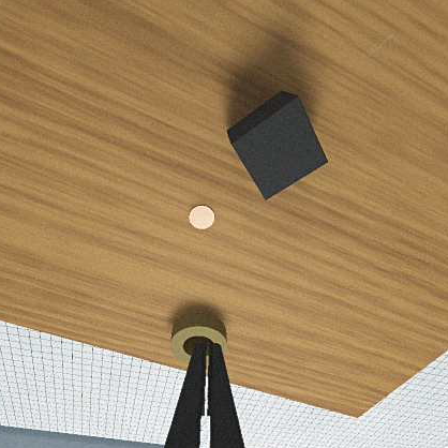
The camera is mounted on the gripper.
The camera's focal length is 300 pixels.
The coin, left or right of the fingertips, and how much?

My estimate is 0.8 centimetres to the left.

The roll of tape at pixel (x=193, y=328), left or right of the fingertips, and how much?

My estimate is 1.6 centimetres to the left.

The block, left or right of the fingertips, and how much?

My estimate is 3.7 centimetres to the right.

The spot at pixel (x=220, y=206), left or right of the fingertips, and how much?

My estimate is 0.7 centimetres to the right.

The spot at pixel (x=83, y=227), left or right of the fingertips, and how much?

My estimate is 10.6 centimetres to the left.

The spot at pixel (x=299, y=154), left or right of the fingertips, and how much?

My estimate is 5.1 centimetres to the right.

